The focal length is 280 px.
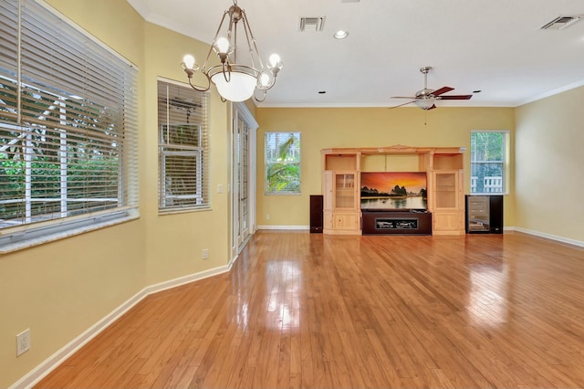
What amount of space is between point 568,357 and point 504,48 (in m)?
4.08

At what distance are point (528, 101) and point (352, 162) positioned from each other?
4.34m

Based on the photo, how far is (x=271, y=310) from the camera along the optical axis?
8.80 ft

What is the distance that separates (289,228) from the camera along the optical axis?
7121mm

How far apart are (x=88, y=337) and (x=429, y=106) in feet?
18.0

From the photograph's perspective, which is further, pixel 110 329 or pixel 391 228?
pixel 391 228

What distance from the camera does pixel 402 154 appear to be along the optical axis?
6977 millimetres

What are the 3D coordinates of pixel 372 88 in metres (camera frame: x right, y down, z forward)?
(1.70, -2.24, 5.80)

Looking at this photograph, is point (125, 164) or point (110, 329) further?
point (125, 164)

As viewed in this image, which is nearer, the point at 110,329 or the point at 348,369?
the point at 348,369

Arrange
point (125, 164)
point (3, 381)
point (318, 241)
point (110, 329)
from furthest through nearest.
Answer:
point (318, 241) → point (125, 164) → point (110, 329) → point (3, 381)

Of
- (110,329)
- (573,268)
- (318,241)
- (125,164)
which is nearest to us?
(110,329)

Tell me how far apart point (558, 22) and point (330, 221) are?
488cm

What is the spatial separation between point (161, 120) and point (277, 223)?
439 centimetres

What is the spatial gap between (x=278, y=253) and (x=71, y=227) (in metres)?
3.21

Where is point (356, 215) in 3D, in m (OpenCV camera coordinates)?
(1.54, 0.49, 6.61)

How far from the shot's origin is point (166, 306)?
2.79 m

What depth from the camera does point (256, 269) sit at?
3957mm

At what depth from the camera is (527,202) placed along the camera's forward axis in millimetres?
6617

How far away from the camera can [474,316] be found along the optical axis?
2568mm

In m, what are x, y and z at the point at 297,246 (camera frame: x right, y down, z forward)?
(0.10, 1.02, 5.43)

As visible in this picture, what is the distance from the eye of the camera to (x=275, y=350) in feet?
6.71

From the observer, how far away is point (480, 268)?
3.99m
